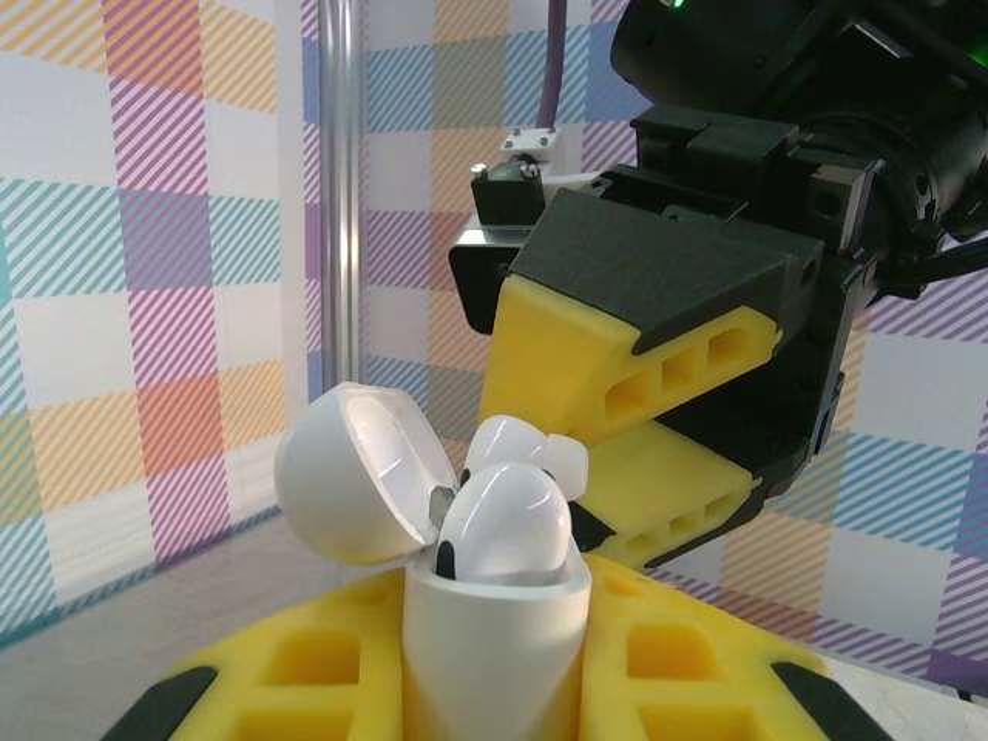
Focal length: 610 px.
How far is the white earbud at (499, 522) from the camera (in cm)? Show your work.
Real size ~ 1.4 cm
Endpoints: (445, 519), (570, 528)
Size in the image = sqrt((570 - 445)**2 + (528 - 519)**2) = 125 px
Depth = focal length * real size / size in the image = 610 * 1.4 / 125 = 6.8 cm
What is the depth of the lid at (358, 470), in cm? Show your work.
Real size ~ 1.9 cm
Endpoints: (322, 397), (401, 556)
Size in the image = sqrt((401 - 322)**2 + (556 - 397)**2) = 178 px
Depth = focal length * real size / size in the image = 610 * 1.9 / 178 = 6.5 cm
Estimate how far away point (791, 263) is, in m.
0.113
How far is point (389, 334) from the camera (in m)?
0.744
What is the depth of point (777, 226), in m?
0.145
